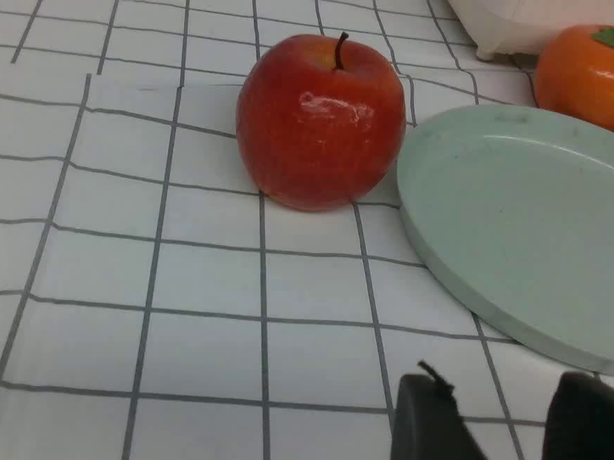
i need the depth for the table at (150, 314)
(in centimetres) 24.9
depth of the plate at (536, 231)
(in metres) 0.315
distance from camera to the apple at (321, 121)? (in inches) 10.3
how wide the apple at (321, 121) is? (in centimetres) 7.5
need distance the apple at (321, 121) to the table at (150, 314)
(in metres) 0.105
